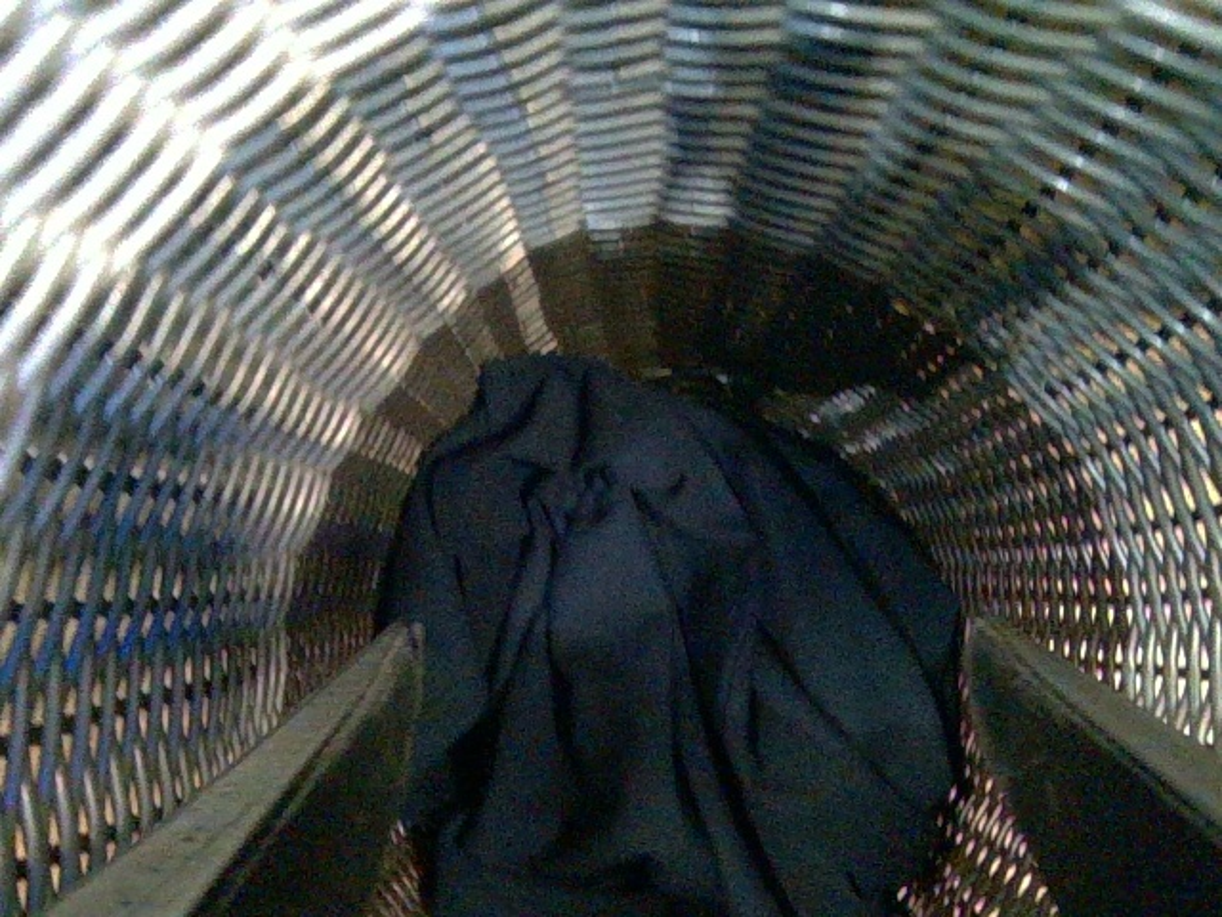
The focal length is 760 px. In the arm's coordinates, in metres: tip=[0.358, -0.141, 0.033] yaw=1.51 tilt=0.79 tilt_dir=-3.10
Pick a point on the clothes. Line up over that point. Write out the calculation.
Clothes: at (669, 669)
Where the gripper would land: (678, 661)
Gap right in the image ~ -0.004 m
Gap up in the image ~ -0.003 m
Image right, in the arm's axes = (cos(yaw), sin(yaw)) = (cos(1.51), sin(1.51)) = (0.061, 0.998)
Image up, in the arm's axes = (-sin(yaw), cos(yaw)) = (-0.998, 0.061)
Move = gap right * image right + gap up * image up = -0.004 * (0.061, 0.998) + (-0.003) * (-0.998, 0.061) = (0.003, -0.004) m
New position = tip + move = (0.358, -0.141) + (0.003, -0.004) = (0.361, -0.145) m
Length of the move = sqrt(0.003**2 + (-0.004)**2) = 0.005 m
Lined up before the move (within 0.02 m)? 0.005 < 0.02, so yes
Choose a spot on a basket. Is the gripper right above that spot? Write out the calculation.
Basket: at (231, 287)
Where the gripper would land: (678, 661)
Gap right in the image ~ -0.128 m
Gap up in the image ~ 0.102 m
Image right, in the arm's axes = (cos(yaw), sin(yaw)) = (cos(1.51), sin(1.51)) = (0.061, 0.998)
Image up, in the arm's axes = (-sin(yaw), cos(yaw)) = (-0.998, 0.061)
Move = gap right * image right + gap up * image up = -0.128 * (0.061, 0.998) + 0.102 * (-0.998, 0.061) = (-0.110, -0.122) m
New position = tip + move = (0.358, -0.141) + (-0.110, -0.122) = (0.248, -0.263) m
Length of the move = sqrt((-0.110)**2 + (-0.122)**2) = 0.164 m
Lined up (within 0.02 m)? 0.164 >= 0.02, so no
